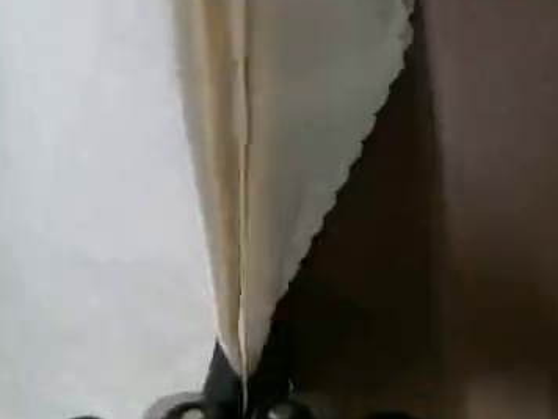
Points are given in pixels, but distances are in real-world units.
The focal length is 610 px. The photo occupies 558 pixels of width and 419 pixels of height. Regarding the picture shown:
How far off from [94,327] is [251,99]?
5.21 inches

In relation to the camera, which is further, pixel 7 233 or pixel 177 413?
pixel 7 233

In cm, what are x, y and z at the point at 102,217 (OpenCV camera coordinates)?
(-5.7, 0.2, 19.8)

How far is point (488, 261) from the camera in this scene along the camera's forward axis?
121 millimetres

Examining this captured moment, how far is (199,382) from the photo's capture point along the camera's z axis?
192 millimetres

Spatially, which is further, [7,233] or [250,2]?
[7,233]

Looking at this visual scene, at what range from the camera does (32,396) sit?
0.280 meters

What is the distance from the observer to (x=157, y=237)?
0.598 feet

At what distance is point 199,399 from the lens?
0.411 feet

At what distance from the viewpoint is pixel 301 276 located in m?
0.157

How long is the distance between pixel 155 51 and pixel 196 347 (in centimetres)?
8.8

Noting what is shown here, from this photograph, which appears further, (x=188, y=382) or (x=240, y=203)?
(x=188, y=382)

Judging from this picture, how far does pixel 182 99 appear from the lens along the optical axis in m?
0.144

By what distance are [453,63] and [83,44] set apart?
0.375 feet

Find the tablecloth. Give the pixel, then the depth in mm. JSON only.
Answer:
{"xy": [22, 80], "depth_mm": 207}

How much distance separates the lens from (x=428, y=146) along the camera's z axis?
0.122 m

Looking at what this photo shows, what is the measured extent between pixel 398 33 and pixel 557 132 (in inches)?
1.39

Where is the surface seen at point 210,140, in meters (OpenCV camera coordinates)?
(-0.015, -0.015, 0.130)
